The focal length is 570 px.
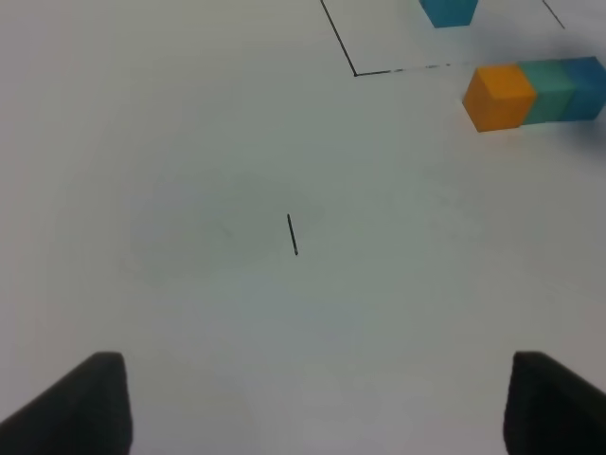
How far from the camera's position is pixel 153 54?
0.543 metres

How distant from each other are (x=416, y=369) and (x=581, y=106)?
298 mm

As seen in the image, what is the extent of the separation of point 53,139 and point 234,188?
155 mm

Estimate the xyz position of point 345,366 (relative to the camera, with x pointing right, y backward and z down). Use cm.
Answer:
(2.8, -37.8, 9.3)

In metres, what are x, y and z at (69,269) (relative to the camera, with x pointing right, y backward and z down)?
(-0.163, -0.406, 0.032)

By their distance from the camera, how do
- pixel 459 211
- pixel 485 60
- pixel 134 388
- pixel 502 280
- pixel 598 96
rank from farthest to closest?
1. pixel 485 60
2. pixel 598 96
3. pixel 459 211
4. pixel 502 280
5. pixel 134 388

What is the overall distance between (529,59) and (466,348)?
327 mm

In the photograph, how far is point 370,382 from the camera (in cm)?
37.2

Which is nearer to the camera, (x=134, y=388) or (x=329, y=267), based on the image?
(x=134, y=388)

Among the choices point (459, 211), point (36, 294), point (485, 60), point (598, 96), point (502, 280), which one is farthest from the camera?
point (485, 60)

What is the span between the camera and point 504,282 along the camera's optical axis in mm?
422

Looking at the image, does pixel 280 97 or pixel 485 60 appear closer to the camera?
pixel 280 97

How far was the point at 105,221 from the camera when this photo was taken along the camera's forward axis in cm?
43.1

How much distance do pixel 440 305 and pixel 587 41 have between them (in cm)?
36.4

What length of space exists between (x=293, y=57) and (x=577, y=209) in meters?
0.286

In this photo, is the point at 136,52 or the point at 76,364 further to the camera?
the point at 136,52

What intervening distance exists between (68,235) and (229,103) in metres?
0.180

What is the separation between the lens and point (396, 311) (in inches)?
15.88

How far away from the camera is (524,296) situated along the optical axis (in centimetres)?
41.7

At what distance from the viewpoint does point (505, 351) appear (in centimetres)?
39.1

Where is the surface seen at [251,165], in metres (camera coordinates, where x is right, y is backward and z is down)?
(-0.041, -0.472, -0.048)

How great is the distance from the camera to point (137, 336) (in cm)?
38.0

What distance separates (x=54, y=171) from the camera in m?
0.456
